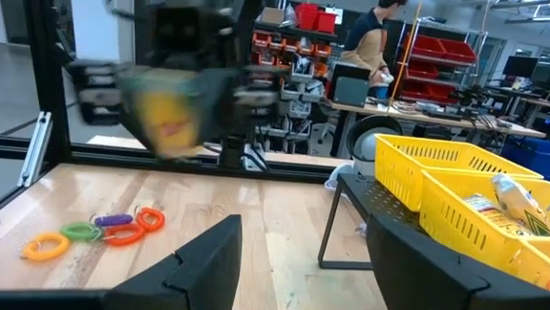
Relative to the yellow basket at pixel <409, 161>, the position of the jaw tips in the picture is lower.
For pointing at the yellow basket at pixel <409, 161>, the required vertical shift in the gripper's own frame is down.
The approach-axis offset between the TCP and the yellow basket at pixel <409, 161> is 21.2 cm.
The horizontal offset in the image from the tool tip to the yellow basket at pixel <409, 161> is 13.2 cm right.
